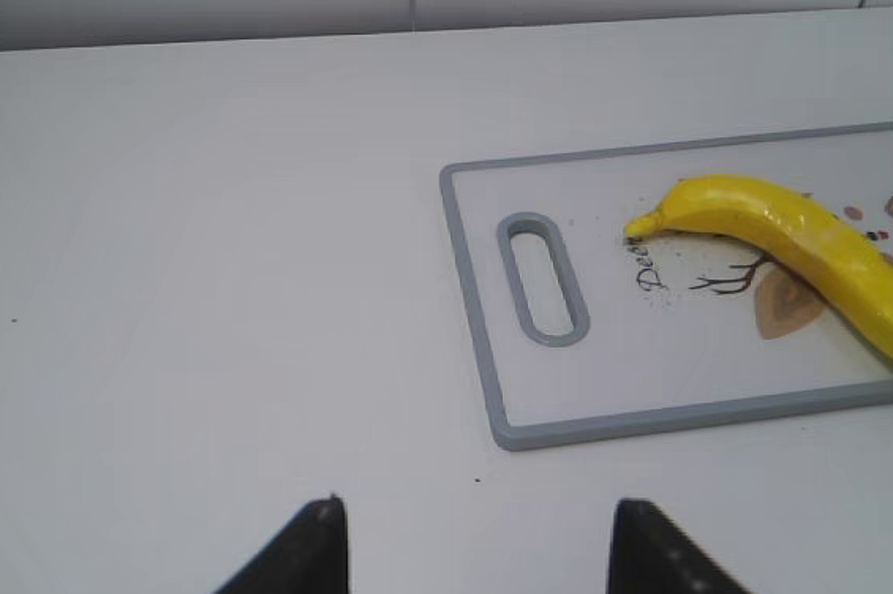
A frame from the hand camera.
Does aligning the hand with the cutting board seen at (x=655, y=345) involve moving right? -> yes
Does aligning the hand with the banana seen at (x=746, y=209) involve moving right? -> yes
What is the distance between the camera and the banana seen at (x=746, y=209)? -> 46.2 centimetres
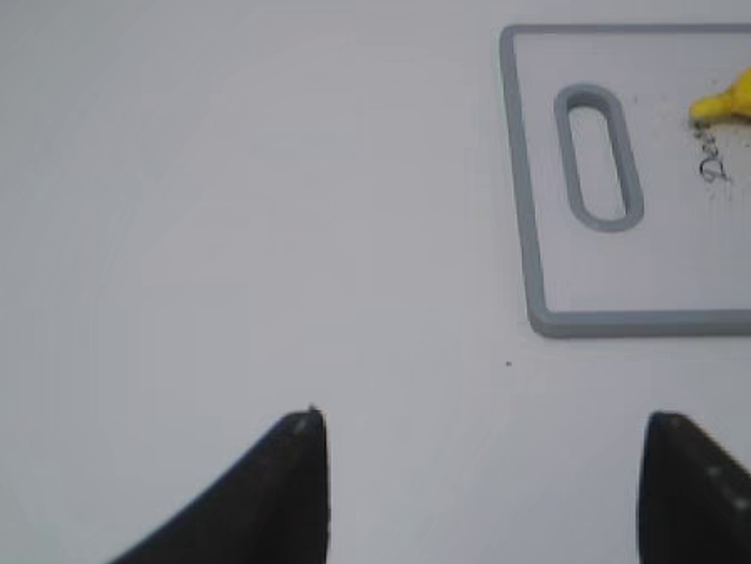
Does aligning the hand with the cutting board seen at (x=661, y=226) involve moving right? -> yes
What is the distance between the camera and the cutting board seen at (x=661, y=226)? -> 43.2 centimetres
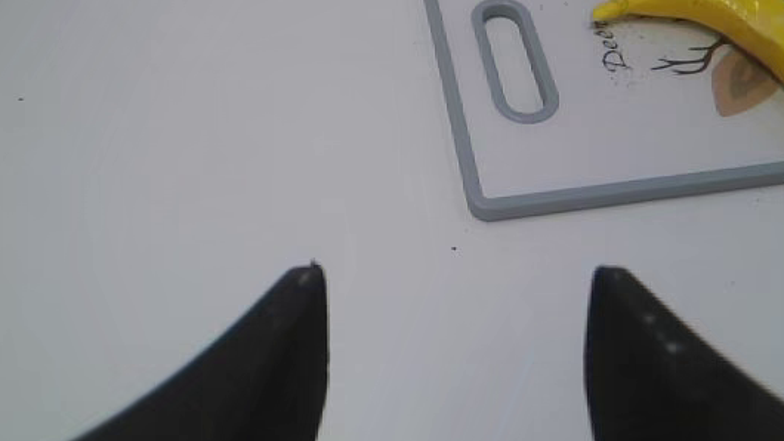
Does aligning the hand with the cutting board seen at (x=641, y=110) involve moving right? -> yes
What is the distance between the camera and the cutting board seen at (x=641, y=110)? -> 43.8 centimetres
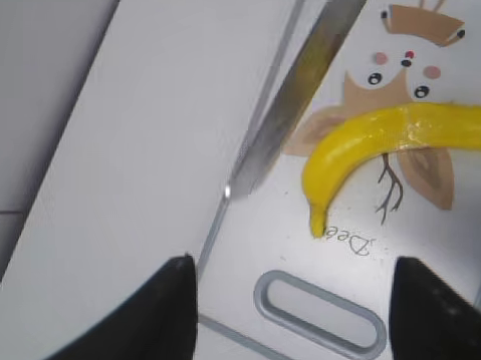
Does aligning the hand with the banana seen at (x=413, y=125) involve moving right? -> yes
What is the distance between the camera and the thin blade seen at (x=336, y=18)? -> 41.9 centimetres
